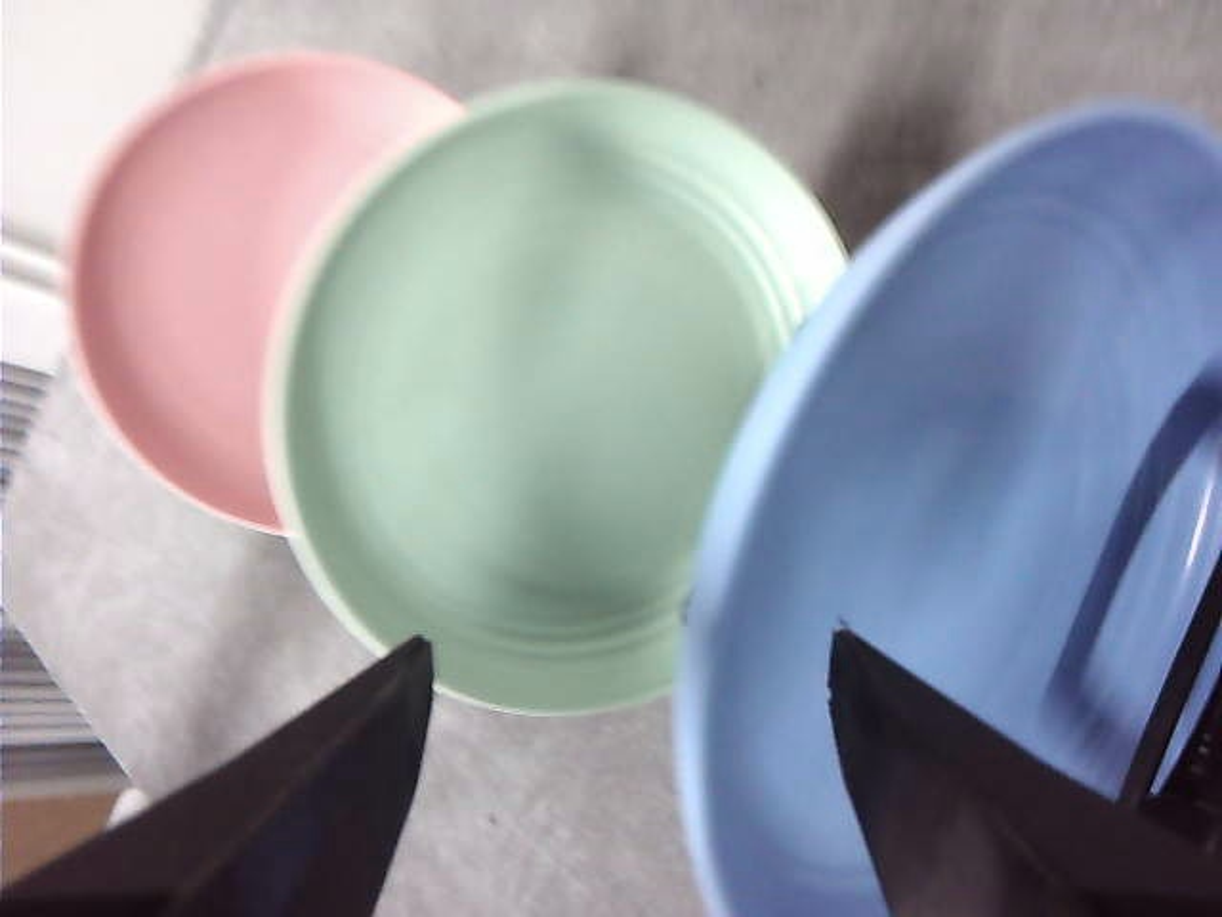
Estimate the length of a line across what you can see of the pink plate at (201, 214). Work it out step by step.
Physical span ≈ 17.3 cm
Opposite edges: (142, 459), (317, 54)
Apparent span = sqrt((317 - 142)^2 + (459 - 54)^2) = 441 px
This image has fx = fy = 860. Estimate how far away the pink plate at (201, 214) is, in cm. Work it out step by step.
Distance from the camera = focal length * physical span / apparent span = 860 * 17.3 / 441 = 33.7 cm
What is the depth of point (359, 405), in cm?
25.5
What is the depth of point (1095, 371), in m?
0.20
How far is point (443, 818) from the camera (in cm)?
39.9
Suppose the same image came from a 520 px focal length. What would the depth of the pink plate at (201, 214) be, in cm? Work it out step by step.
Distance from the camera = focal length * physical span / apparent span = 520 * 17.3 / 441 = 20.4 cm
